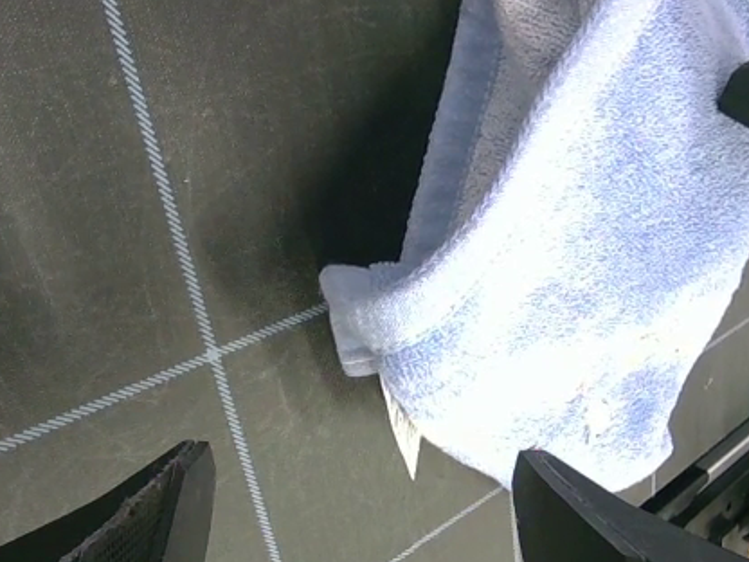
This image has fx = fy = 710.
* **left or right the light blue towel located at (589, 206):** right
